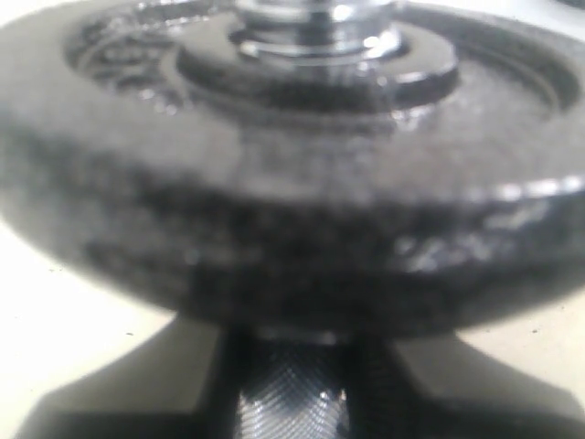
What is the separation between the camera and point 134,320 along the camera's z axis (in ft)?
0.765

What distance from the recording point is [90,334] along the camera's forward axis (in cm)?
23.4
